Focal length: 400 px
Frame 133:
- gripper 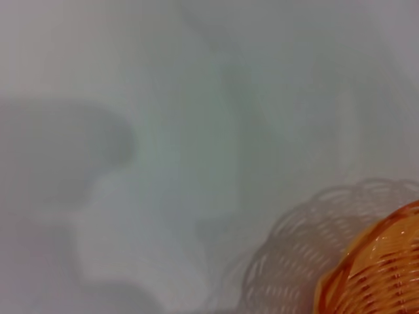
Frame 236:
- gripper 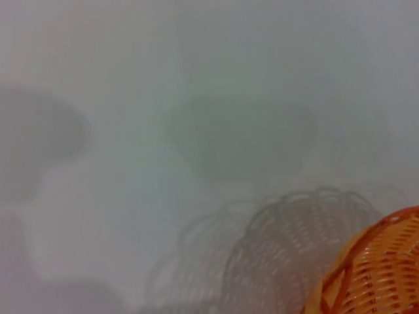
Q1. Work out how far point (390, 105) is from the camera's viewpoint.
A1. 14.0 inches.

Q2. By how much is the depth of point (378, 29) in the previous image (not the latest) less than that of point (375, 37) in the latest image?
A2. 3.9 inches.

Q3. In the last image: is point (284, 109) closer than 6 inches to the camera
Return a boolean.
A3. False

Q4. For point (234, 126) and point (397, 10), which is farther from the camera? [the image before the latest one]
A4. Point (397, 10).

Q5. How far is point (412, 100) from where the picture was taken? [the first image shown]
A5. 10.6 inches.

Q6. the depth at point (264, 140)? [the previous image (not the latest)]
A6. 9.0 inches.

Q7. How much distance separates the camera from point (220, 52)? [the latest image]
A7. 10.4 inches.

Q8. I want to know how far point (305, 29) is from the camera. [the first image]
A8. 9.8 inches.

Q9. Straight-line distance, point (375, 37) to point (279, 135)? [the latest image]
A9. 6.8 inches.

